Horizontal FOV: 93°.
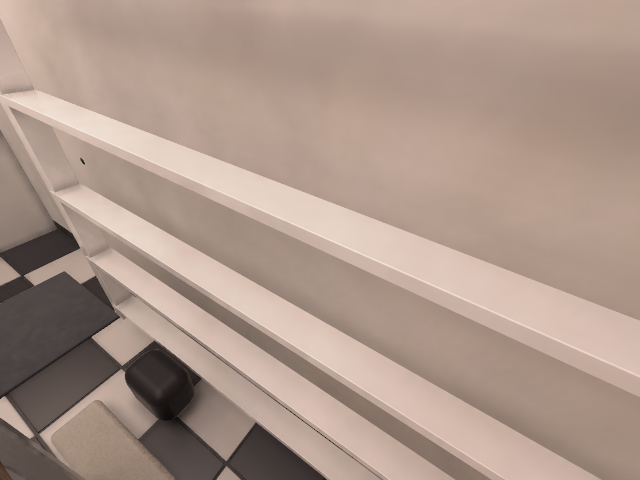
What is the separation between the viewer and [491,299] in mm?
321

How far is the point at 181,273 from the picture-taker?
0.706 meters

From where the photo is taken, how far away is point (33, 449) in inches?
26.56

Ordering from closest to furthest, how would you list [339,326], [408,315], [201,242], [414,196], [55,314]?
[414,196] → [408,315] → [339,326] → [201,242] → [55,314]

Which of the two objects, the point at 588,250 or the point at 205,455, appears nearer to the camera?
the point at 588,250

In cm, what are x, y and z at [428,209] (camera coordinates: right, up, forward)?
(17.6, 5.0, 49.6)

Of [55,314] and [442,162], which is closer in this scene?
[442,162]

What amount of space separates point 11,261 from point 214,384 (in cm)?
153.6

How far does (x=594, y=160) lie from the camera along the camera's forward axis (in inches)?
13.92

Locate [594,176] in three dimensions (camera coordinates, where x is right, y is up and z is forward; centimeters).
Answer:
(32.4, 7.5, 36.1)

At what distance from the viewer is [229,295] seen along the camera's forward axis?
0.663 metres

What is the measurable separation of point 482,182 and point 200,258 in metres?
0.625

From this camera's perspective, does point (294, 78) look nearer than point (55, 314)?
Yes

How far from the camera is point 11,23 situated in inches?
36.99

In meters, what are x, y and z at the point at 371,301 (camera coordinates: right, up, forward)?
(0.115, -0.137, 0.681)

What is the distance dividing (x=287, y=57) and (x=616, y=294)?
1.937ft

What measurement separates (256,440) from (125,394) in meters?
0.545

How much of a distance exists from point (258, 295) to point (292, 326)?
11.1 centimetres

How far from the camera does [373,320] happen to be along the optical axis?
71.0 centimetres

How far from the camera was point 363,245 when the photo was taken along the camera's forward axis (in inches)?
14.93

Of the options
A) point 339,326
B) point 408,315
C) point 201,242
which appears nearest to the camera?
point 408,315

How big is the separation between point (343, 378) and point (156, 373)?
82.7 centimetres

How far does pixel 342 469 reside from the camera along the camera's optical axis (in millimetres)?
879
